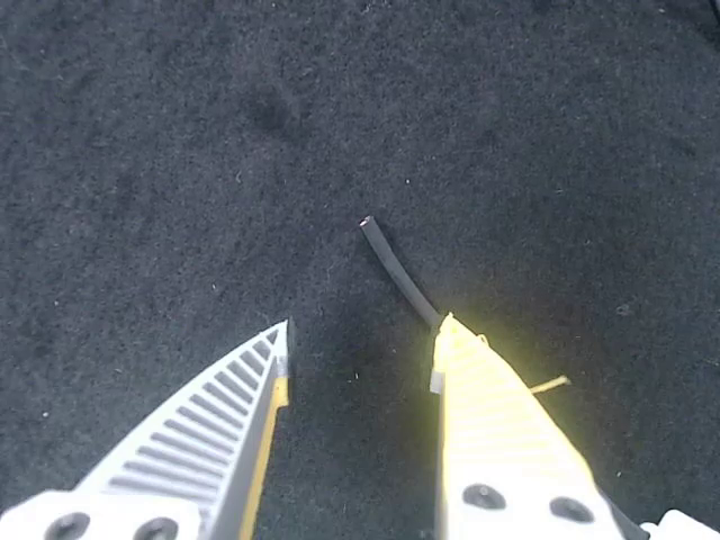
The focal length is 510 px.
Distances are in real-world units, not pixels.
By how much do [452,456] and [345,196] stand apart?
0.087 m

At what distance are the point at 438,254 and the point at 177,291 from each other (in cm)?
7.7

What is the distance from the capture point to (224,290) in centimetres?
14.7

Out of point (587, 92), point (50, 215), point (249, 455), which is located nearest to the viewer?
point (249, 455)

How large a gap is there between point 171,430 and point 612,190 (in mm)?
146

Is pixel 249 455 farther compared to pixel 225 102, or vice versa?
pixel 225 102

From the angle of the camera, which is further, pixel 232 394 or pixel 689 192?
pixel 689 192

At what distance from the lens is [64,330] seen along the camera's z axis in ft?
0.465

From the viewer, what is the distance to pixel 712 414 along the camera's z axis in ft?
0.542

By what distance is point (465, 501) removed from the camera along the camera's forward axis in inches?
2.97

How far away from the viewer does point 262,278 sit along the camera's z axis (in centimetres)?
14.9

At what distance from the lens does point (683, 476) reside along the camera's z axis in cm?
16.3

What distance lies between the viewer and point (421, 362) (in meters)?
0.154

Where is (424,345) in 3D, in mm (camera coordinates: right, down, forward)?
(23, 25, 154)

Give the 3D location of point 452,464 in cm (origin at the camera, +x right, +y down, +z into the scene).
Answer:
(1.7, 3.2, 8.2)

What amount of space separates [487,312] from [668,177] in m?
0.075

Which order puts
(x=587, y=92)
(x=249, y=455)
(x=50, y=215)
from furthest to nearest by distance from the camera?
(x=587, y=92)
(x=50, y=215)
(x=249, y=455)

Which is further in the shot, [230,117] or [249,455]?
[230,117]

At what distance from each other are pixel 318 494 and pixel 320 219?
8.0 centimetres

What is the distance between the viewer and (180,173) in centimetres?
14.7

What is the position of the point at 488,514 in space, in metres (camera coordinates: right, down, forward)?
(0.020, 0.035, 0.072)

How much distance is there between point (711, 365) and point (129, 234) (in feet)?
0.606

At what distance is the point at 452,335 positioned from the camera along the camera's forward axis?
123mm
